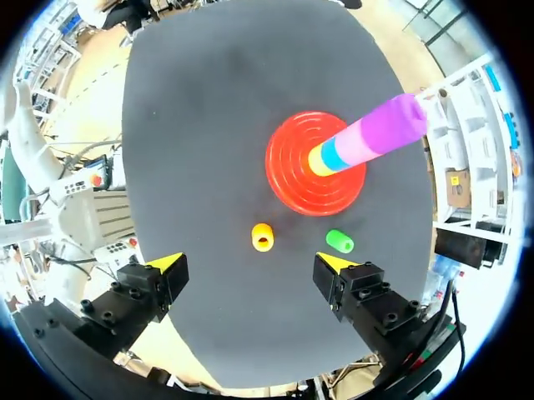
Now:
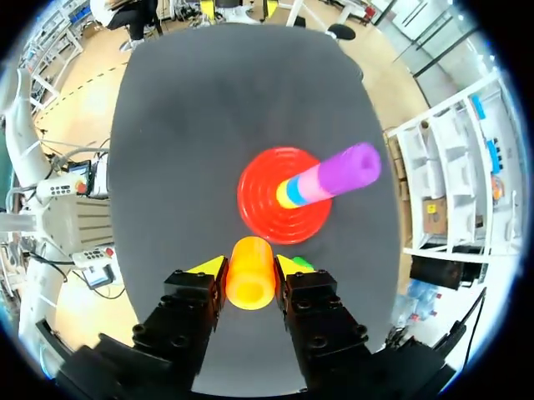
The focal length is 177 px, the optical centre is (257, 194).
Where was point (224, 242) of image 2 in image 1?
[256, 219]
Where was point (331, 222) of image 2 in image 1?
[366, 191]
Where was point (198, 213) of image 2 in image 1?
[224, 190]
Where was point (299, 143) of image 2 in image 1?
[323, 107]
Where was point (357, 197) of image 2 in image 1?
[390, 164]
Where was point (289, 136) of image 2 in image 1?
[313, 100]
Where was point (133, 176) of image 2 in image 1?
[150, 160]
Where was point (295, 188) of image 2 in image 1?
[333, 151]
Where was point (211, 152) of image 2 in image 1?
[232, 123]
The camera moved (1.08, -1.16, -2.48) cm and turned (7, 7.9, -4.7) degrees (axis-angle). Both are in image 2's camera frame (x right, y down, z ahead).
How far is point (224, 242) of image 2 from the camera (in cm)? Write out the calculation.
Match in image 1: (256, 219)
Lens distortion: small
Without the rotation = (256, 219) rotated by (-7, -7.9, 4.7) degrees = (228, 241)
Disparity in x = 228 − 224 = 4 px, too small to triangulate
Estimated depth ≈ 29.6 cm
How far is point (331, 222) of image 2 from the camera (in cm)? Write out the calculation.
Match in image 1: (366, 191)
Lens distortion: too large to triangulate
Estimated depth ≈ 32.1 cm
